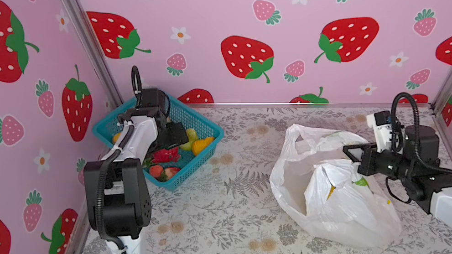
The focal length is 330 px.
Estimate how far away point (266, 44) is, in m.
1.09
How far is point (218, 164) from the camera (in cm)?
107.9
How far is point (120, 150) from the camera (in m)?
0.60
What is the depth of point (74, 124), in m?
0.98
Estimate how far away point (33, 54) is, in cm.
80.1
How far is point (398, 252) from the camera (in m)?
0.89
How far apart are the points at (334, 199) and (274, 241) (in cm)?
27.0
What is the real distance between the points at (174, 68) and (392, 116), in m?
0.76
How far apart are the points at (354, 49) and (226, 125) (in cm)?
50.5
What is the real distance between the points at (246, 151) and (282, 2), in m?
0.48
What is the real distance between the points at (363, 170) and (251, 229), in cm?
36.8
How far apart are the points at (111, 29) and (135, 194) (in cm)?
68.0
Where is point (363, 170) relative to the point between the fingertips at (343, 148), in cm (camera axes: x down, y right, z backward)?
4.7, 2.2, 9.4
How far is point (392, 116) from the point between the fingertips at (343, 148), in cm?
15.8
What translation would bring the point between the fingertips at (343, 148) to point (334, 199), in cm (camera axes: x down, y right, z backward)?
10.7, -5.1, 12.3
